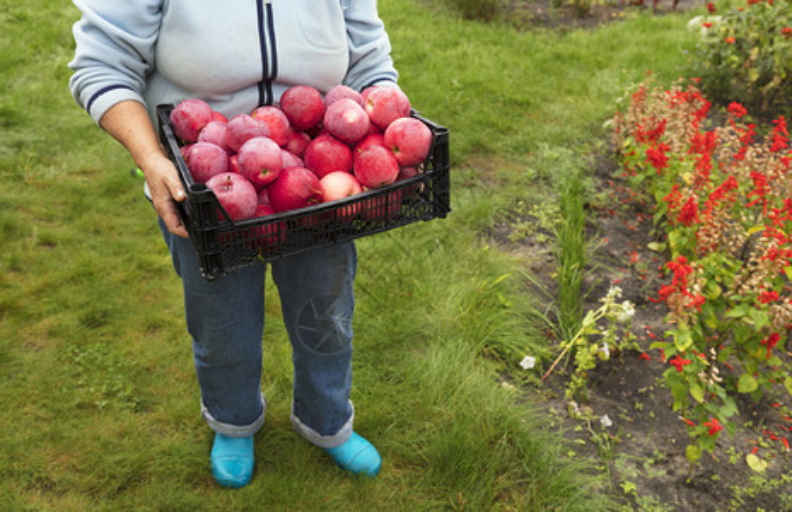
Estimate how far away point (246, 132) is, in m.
1.399
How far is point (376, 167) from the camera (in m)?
1.397
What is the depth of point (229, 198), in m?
1.287
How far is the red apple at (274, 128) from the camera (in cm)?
148.3
